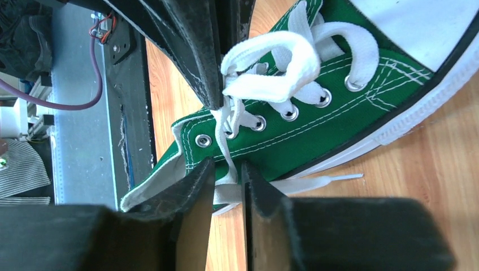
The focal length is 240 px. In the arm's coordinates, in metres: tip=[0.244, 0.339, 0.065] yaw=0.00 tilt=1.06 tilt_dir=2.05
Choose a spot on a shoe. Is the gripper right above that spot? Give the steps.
Shoe: at (370, 59)
Where the gripper would land: (227, 163)
Error right in the picture ≈ 0.079 m
Error up in the picture ≈ 0.048 m
Picture right, in the arm's axes = (cos(yaw), sin(yaw)) = (cos(0.00), sin(0.00)) = (1.000, 0.000)
Picture up, in the arm's axes = (-sin(yaw), cos(yaw)) = (0.000, 1.000)
Move = error right × picture right + error up × picture up = 0.079 × (1.000, 0.000) + 0.048 × (0.000, 1.000) = (0.079, 0.048) m
New position = tip + move = (0.244, 0.339) + (0.079, 0.048) = (0.323, 0.387) m
Distance to move = √(0.079² + 0.048²) = 0.092 m
Lined up (within 0.02 m)? 0.092 ≥ 0.02, so no
